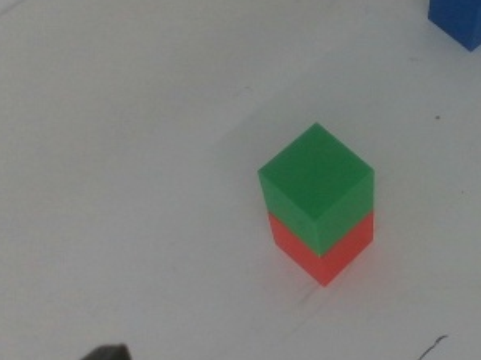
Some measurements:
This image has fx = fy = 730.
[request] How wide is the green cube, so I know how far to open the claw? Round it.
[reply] About 0.07 m
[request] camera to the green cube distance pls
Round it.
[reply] About 0.43 m
